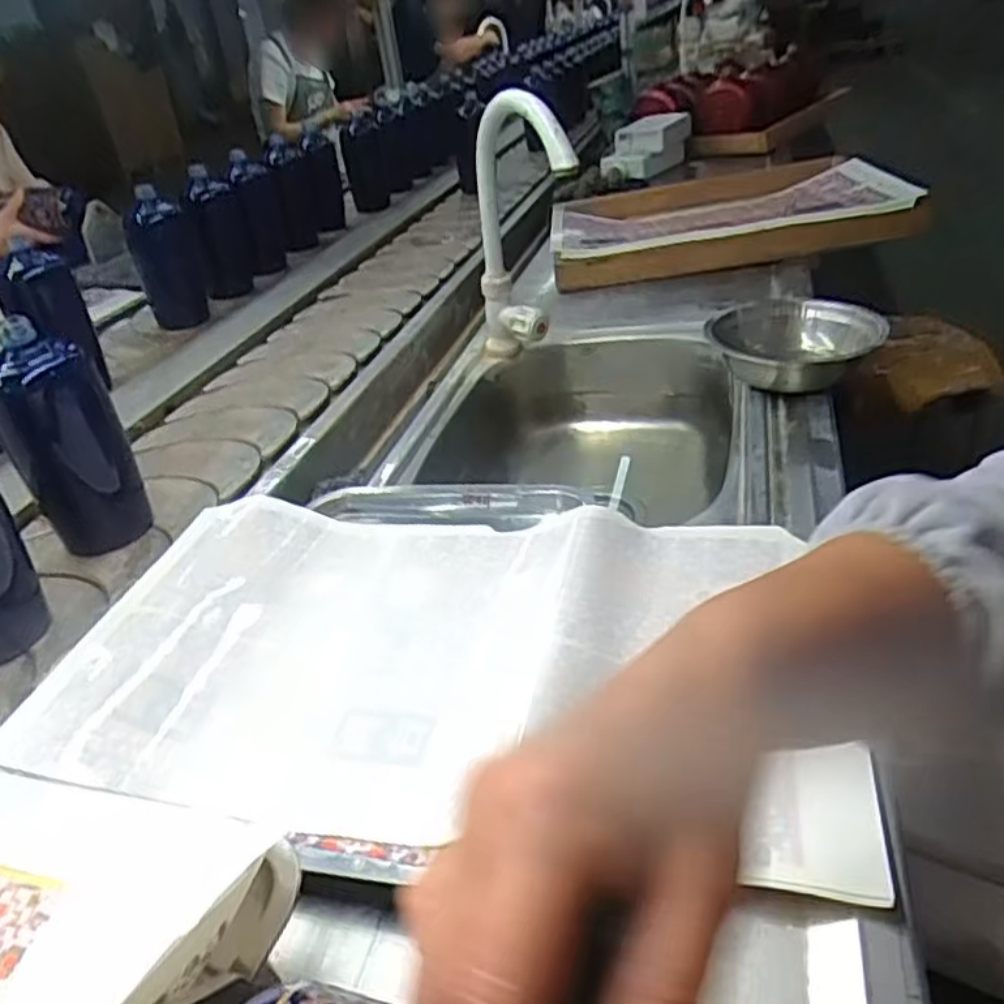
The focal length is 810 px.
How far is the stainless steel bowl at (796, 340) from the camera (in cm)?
80.4
